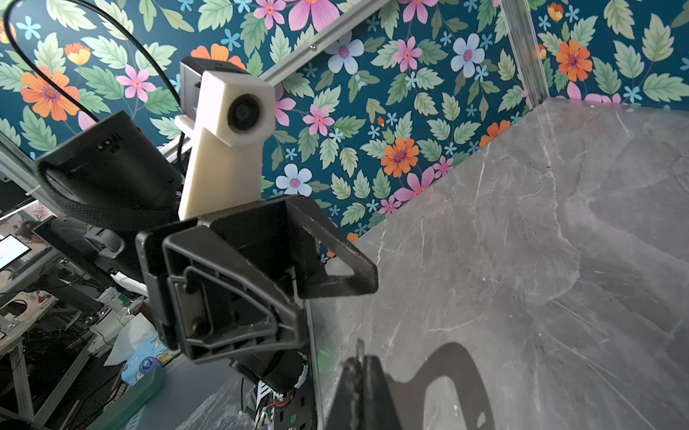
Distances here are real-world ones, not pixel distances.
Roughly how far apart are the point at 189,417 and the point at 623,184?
0.849m

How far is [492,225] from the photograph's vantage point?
19.83 inches

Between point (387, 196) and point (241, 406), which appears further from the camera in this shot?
point (387, 196)

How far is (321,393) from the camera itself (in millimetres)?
79

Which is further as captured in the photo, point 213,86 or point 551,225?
point 551,225

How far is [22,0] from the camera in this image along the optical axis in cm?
52.1

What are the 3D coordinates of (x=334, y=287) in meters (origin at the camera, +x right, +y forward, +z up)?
(-0.005, 0.181, -0.041)

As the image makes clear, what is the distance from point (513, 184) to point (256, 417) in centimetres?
59.2

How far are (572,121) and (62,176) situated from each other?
759mm

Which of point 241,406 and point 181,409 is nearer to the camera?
point 241,406

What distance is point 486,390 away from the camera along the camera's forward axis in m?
0.339

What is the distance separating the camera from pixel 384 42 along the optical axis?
2.094 ft

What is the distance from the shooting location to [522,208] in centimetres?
49.1

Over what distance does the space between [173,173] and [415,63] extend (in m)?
0.603

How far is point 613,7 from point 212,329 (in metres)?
0.725

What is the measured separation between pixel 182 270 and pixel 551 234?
1.565ft

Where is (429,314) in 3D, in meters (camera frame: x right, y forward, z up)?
(0.134, 0.456, -0.144)

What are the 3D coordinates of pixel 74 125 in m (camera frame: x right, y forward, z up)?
(-0.524, 0.602, 0.166)

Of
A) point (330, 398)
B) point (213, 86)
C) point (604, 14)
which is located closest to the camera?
point (330, 398)

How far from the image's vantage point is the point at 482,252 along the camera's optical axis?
1.564ft

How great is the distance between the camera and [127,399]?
75.9 centimetres

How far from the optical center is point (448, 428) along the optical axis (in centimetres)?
33.7

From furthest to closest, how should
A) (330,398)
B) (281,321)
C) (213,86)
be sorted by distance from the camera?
(213,86) > (281,321) > (330,398)
